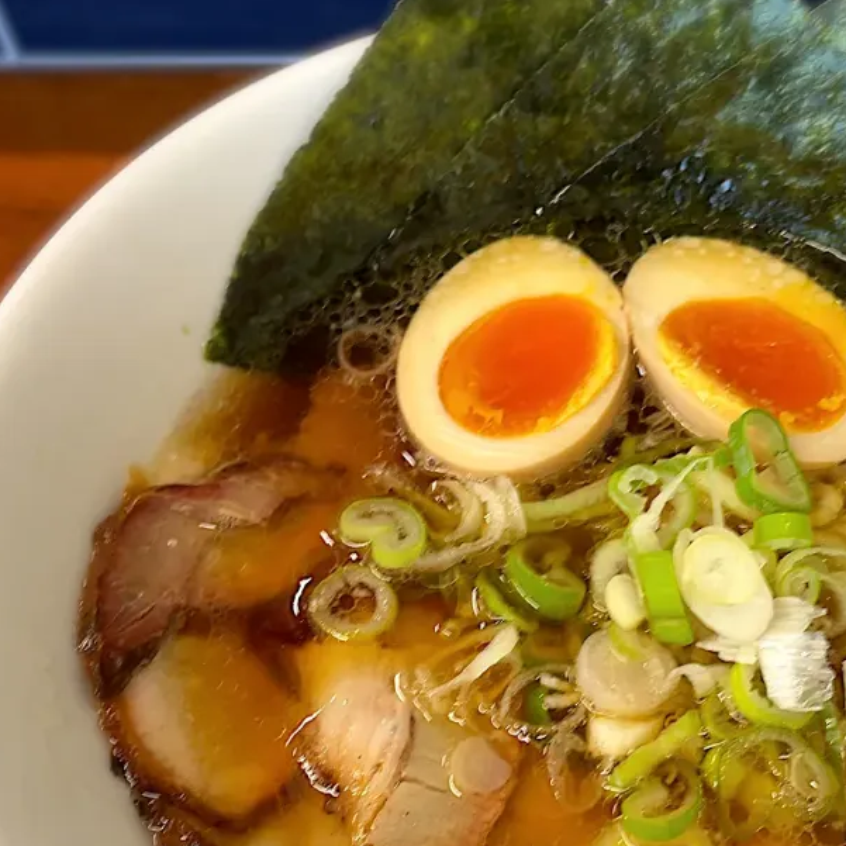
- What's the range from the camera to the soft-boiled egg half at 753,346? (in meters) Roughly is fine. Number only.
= 0.34
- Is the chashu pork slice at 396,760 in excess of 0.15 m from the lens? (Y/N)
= Y.
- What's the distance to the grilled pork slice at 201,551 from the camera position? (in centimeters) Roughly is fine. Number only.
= 33
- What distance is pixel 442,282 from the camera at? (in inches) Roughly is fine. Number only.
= 14
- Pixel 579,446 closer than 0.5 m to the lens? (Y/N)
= Y.
